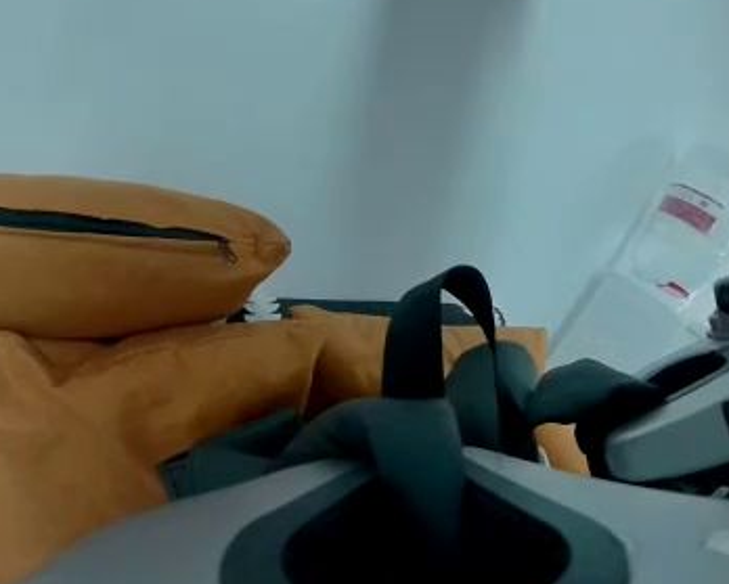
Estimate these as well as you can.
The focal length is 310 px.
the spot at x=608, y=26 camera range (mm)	365
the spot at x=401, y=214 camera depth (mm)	454
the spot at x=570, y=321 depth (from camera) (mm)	908
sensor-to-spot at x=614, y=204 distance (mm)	661
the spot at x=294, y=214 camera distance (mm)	389
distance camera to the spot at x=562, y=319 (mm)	891
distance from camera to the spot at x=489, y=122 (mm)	415
